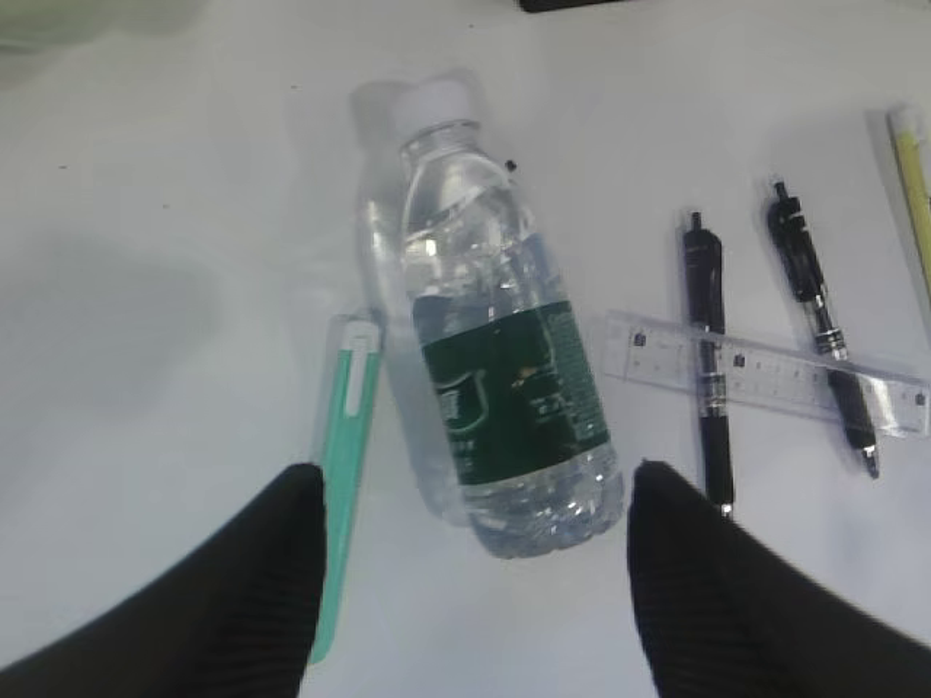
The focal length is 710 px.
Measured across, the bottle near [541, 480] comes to 57 millimetres.
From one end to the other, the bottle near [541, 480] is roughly 192 millimetres.
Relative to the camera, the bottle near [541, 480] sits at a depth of 250 millimetres.
